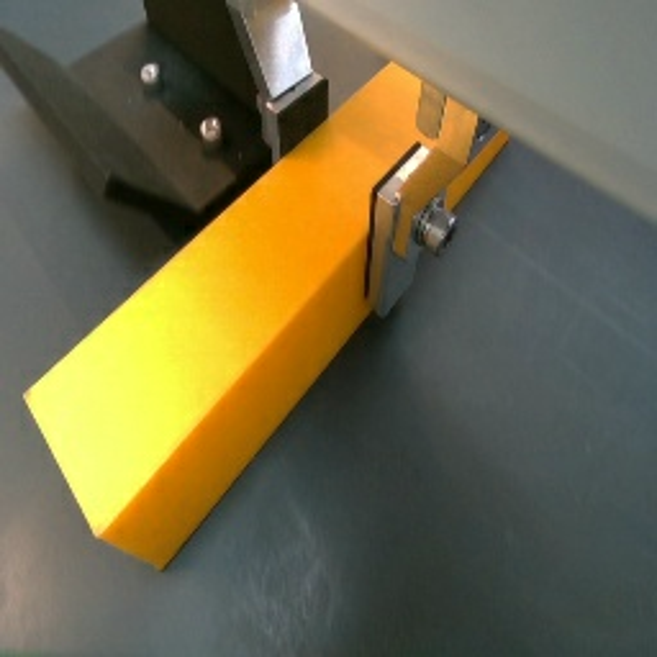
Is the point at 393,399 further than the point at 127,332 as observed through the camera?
Yes

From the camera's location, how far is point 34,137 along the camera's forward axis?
0.200 m

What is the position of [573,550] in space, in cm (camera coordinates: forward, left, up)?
(11.5, -7.3, -4.9)

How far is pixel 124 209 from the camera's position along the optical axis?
0.177m

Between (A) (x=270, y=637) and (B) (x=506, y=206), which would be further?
(B) (x=506, y=206)

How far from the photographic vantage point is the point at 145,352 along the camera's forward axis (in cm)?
10.0

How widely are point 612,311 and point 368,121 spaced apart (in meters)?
0.106

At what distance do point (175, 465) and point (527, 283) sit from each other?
13.5 centimetres

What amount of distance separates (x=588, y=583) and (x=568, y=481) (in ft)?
0.072

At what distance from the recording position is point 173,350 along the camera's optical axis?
0.100 m

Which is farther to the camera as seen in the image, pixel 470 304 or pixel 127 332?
pixel 470 304

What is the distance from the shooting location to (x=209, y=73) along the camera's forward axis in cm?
20.3

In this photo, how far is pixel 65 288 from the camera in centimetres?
15.9

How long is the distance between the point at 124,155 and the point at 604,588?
0.196 meters

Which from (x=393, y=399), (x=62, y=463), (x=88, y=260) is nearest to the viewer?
(x=62, y=463)

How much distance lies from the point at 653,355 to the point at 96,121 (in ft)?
0.746

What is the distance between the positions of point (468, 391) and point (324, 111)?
3.52 inches

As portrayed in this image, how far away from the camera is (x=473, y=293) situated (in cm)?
15.4

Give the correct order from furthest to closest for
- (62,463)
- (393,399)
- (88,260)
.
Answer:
(88,260)
(393,399)
(62,463)

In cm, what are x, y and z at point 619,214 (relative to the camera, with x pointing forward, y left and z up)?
(16.9, -12.7, 3.6)

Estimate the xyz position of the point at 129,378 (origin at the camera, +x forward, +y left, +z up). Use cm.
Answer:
(9.7, 4.7, -0.9)

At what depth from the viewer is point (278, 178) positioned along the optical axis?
12.6 cm

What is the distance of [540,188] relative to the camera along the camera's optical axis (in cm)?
17.6
